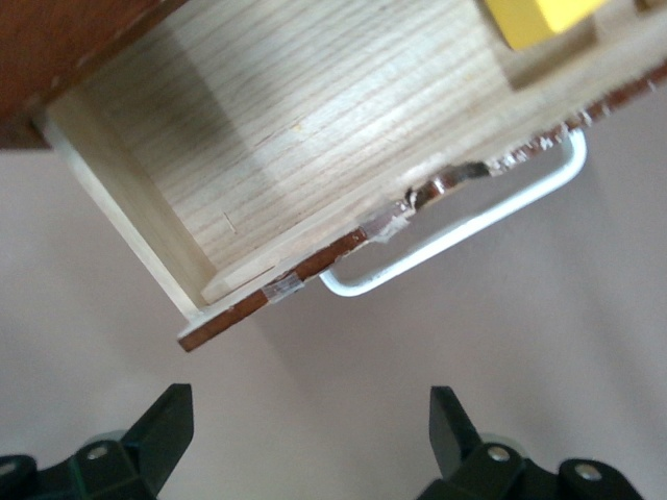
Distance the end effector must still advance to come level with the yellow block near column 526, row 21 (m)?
0.051 meters
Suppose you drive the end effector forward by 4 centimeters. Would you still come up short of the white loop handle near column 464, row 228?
Yes
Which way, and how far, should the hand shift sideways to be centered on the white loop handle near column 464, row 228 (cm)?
Right: 8.5 centimeters
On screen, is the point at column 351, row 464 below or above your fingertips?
Below
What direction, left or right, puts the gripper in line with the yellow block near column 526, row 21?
Right
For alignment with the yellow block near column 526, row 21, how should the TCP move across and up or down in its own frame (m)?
Right: 0.105 meters and up: 0.175 meters
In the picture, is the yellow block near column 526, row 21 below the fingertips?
No
